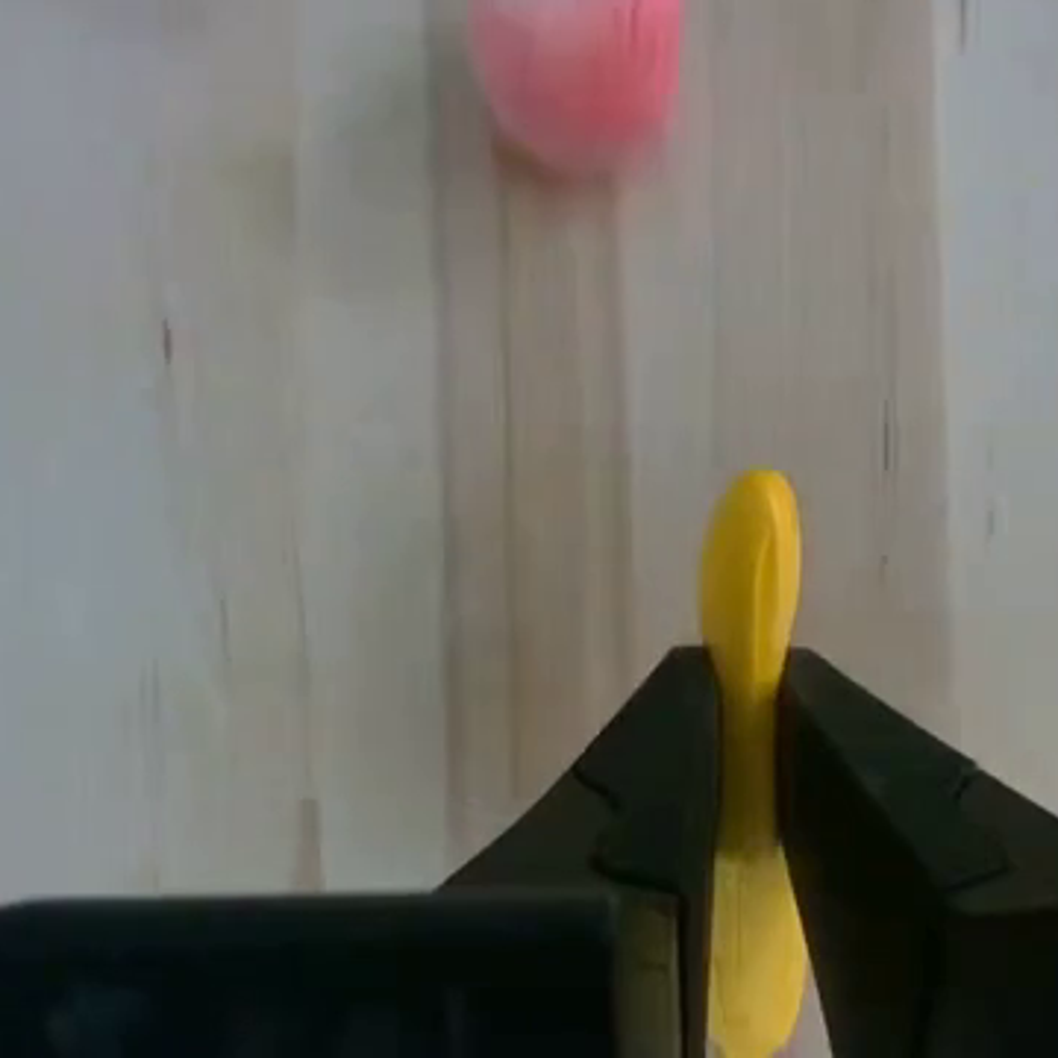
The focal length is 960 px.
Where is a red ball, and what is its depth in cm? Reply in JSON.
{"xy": [577, 57], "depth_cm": 10.8}
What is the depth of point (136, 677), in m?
0.130
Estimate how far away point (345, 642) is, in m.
0.131
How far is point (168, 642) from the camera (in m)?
0.130
